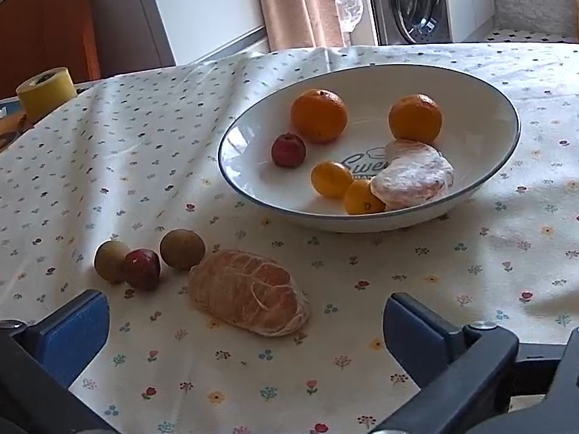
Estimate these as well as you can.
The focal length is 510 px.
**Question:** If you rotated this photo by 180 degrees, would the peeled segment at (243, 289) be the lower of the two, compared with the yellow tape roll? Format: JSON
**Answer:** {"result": "no"}

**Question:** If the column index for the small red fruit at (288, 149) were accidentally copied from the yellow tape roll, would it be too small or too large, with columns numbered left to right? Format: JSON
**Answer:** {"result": "too small"}

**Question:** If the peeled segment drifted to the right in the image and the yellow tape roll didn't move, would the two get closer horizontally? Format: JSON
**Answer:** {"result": "no"}

